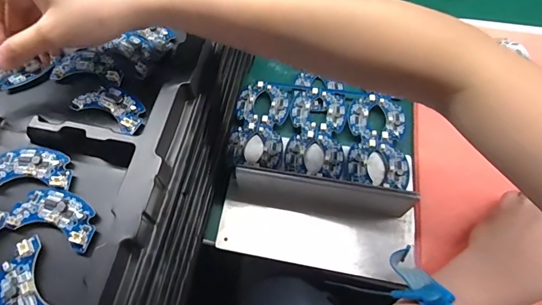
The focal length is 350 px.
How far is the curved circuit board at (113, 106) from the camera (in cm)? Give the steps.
Opposite edges: (80, 95), (143, 125)
Physical span ≈ 5.7 cm
Span in pixels = √((143 - 80)² + (125 - 95)²) = 70 px
Distance = focal length · physical span / span in pixels = 350 · 5.7 / 70 = 28.5 cm
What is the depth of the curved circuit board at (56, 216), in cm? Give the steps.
Opposite edges: (14, 206), (94, 234)
Physical span ≈ 5.8 cm
Span in pixels = √((94 - 14)² + (234 - 206)²) = 85 px
Distance = focal length · physical span / span in pixels = 350 · 5.8 / 85 = 23.9 cm
